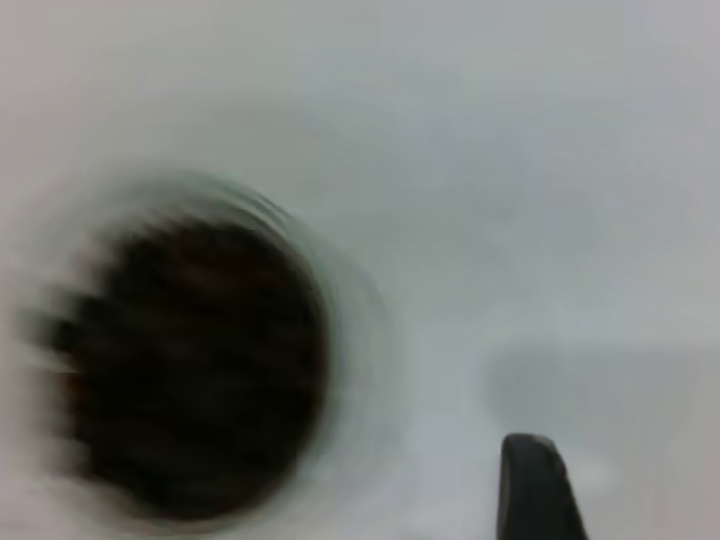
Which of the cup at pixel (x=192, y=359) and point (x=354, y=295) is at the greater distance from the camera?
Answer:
point (x=354, y=295)
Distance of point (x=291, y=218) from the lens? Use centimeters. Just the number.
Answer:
28.3
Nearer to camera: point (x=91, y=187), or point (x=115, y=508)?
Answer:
point (x=115, y=508)
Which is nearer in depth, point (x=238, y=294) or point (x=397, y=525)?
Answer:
point (x=238, y=294)
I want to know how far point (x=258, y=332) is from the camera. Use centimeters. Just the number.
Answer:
21.6
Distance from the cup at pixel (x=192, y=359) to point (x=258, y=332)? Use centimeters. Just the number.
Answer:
2.0
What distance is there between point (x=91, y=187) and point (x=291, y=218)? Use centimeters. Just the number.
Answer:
7.7
